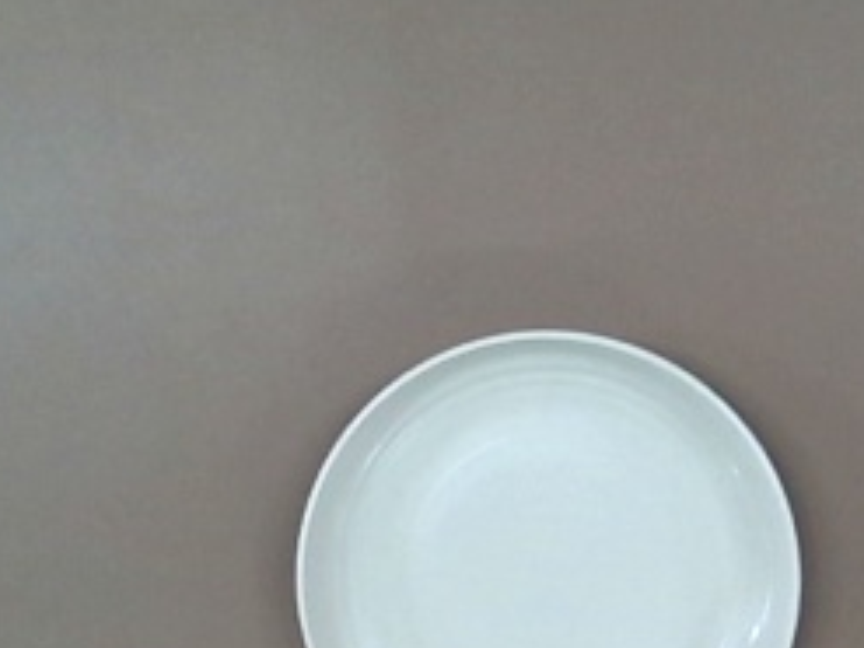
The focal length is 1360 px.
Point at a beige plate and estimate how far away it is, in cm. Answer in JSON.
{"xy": [550, 579], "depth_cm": 55.2}
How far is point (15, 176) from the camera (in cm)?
54.5
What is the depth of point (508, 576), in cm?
55.3
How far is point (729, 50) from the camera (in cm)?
52.9
